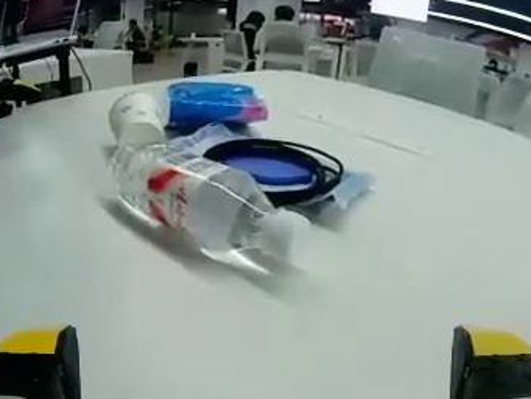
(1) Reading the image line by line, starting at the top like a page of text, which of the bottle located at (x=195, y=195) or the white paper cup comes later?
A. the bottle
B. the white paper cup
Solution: A
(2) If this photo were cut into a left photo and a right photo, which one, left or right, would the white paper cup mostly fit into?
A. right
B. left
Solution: B
